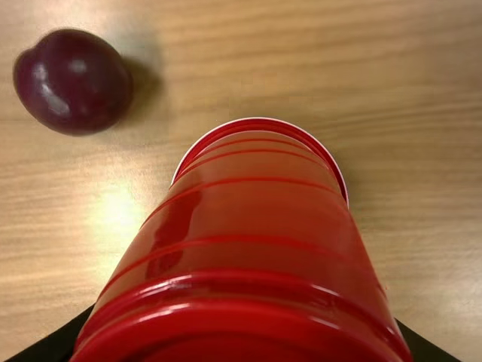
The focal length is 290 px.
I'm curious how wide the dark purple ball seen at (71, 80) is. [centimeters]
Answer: 5.3
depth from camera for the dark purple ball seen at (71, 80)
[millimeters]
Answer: 135
